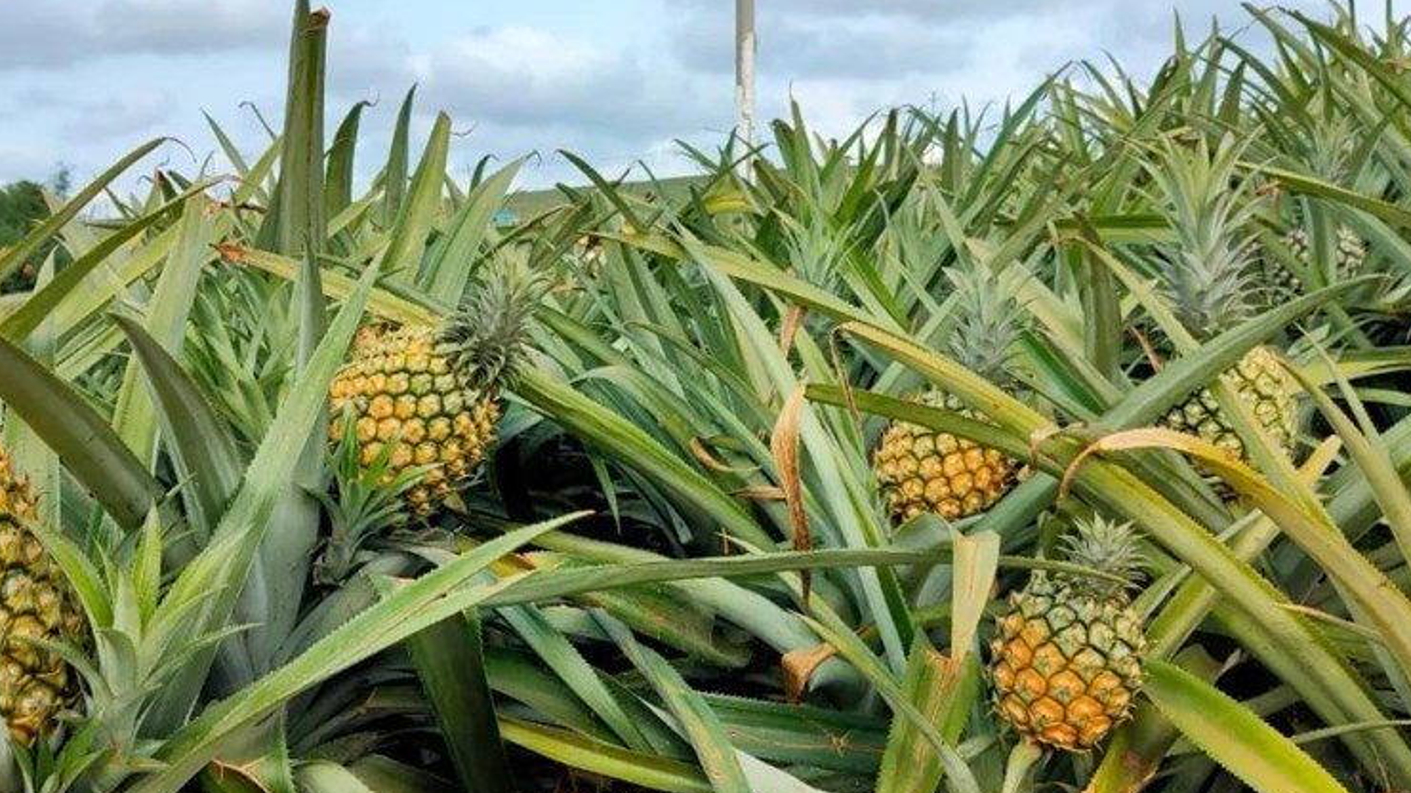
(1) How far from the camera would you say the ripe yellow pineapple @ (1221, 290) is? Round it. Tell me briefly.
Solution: 1.7 m, roughly.
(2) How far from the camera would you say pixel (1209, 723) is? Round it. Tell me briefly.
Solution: 1.4 m, roughly.
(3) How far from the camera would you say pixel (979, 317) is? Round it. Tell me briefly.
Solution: 1.7 m, roughly.
